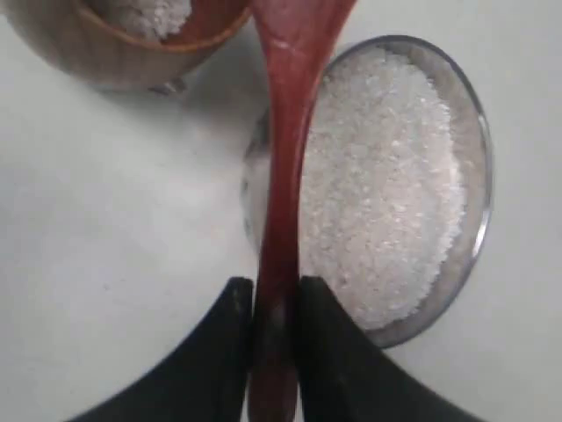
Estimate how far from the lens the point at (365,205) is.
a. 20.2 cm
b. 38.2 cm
a.
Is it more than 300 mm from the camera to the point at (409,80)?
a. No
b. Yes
a.
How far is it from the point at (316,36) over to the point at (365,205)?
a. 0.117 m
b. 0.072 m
a.
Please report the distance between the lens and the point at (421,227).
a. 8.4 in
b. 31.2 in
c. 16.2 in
a.
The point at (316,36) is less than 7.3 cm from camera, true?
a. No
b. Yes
a.
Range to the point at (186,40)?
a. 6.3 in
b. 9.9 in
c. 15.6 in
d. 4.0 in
a.
